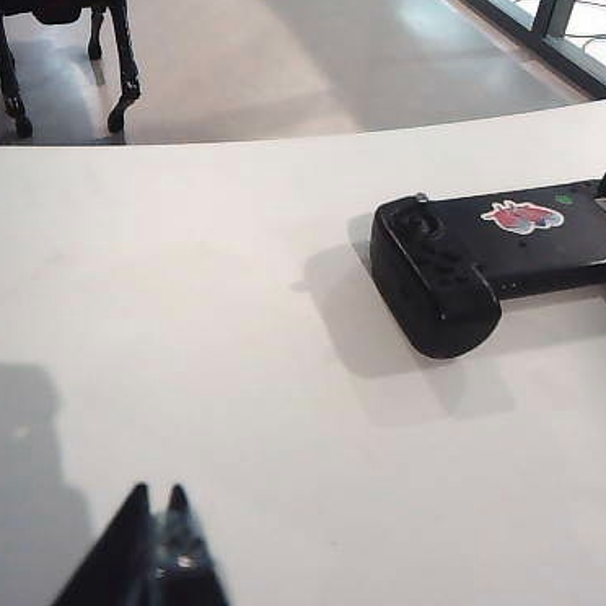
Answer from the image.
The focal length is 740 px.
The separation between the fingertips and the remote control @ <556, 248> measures 41cm.
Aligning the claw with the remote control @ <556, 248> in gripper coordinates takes 21cm right and 16cm down.
